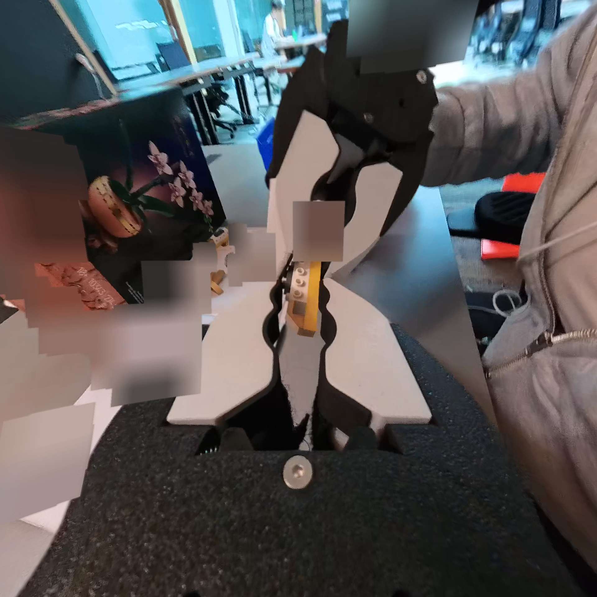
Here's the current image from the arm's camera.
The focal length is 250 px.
I want to know how far the spot at (220, 417) is from the camera. Answer in centimeters. Tell me briefly.
Roughly 6.4 centimeters from the viewpoint.

Depth estimate for the spot at (521, 124), please. Answer in centimeters. Tell me briefly.
Maybe 24.8 centimeters.

Checking: how far is the spot at (435, 348) from my camera right now in centimeters? Tell me briefly.
Somewhere near 23.4 centimeters.

Between the spot at (263, 384) and the spot at (408, 158), which is at greater depth? Tell me briefly.
The more distant is the spot at (408, 158).

Compute the depth of the spot at (484, 71) in camera coordinates. Answer in centimeters. Tell me briefly.
I'd say 386.6 centimeters.

